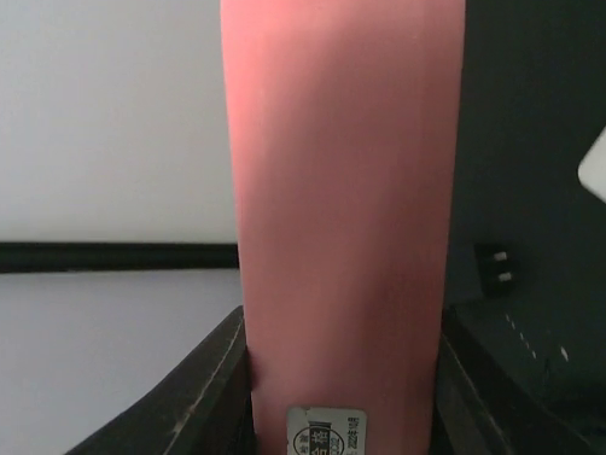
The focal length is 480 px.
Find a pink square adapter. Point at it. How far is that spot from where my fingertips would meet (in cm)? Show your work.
Where the fingertips would meet: pixel (343, 332), depth ≈ 9.6 cm
Pink square adapter: pixel (343, 19), depth ≈ 6.4 cm
Ahead = object depth - fingertip depth = 6.4 - 9.6 = -3.2 cm
Right of the fingertips ≈ 0.0 cm
Down from the fingertips ≈ -5.3 cm
Distance = sqrt(ahead^2 + right^2 + down^2) = sqrt((-3.2)^2 + 0.0^2 + (-5.3)^2) = 6.2 cm
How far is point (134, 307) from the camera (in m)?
0.592
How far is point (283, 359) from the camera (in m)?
0.079
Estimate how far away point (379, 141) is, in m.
0.068
